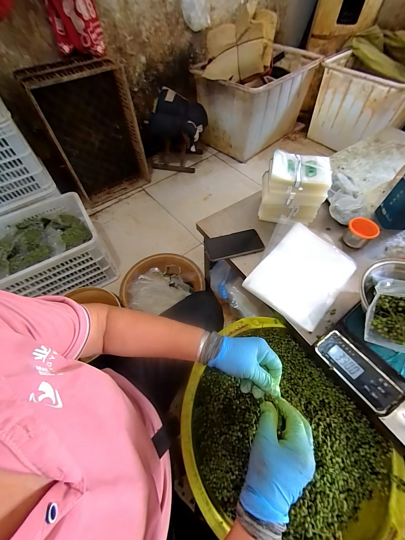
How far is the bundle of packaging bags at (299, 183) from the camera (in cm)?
61.7
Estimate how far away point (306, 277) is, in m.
0.553
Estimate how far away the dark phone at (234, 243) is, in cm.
61.3
